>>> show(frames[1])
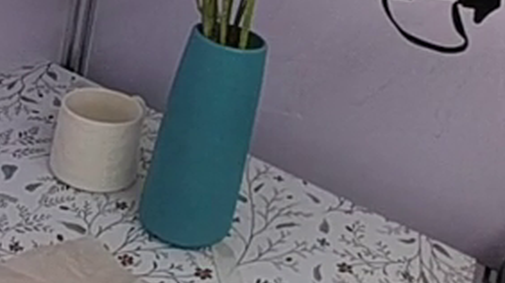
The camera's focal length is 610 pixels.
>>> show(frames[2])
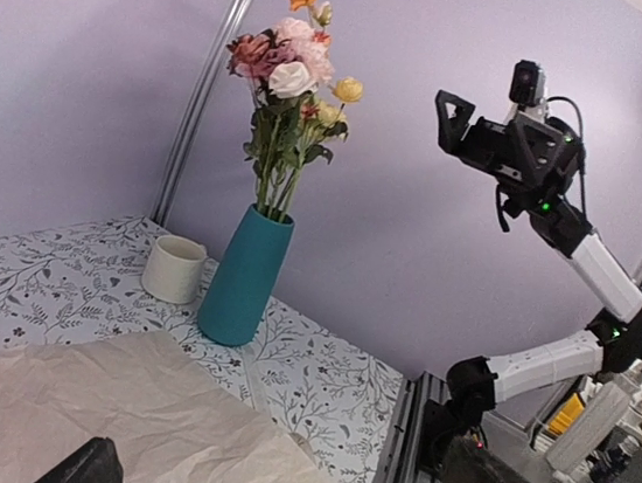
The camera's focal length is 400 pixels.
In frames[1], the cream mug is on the left.
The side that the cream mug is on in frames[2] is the left.
